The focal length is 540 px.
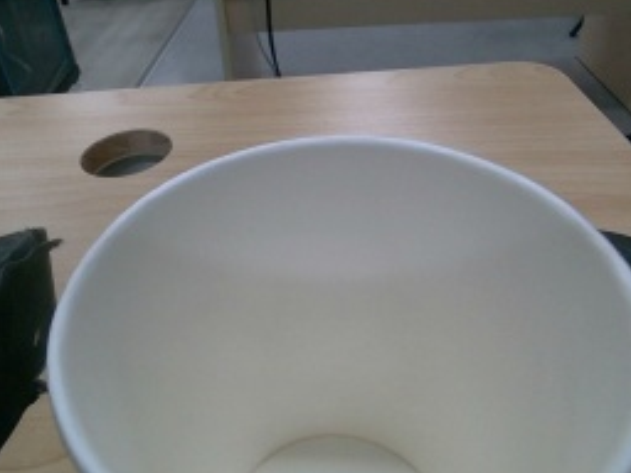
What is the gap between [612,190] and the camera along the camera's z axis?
238mm

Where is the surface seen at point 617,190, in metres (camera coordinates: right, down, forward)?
(0.127, -0.020, 0.238)

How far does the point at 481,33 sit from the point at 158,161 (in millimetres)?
2246

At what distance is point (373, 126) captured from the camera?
11.42 inches

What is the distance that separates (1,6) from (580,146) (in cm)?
159.8

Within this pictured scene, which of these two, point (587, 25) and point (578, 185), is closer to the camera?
point (578, 185)

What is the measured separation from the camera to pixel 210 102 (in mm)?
324

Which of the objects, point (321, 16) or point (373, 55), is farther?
point (373, 55)

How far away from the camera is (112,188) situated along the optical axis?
0.255m

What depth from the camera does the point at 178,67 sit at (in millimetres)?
2085

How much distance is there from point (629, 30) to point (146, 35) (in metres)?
1.892

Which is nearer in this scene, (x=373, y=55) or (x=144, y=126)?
(x=144, y=126)

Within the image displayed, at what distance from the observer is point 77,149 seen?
0.288 meters

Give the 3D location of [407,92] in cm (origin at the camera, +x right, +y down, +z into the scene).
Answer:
(5.4, -8.6, 32.2)

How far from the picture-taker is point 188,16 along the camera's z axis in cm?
259.3

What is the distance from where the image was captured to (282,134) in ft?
0.946

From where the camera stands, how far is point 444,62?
6.588 feet

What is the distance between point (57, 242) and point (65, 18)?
9.803 feet

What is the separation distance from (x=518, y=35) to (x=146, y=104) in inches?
86.02

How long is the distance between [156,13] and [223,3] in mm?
1565

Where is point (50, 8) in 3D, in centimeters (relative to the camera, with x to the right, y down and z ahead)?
(-89.3, -77.0, 169.7)

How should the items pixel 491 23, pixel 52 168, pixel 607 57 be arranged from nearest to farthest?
pixel 52 168, pixel 607 57, pixel 491 23

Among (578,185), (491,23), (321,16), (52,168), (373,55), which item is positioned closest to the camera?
(578,185)
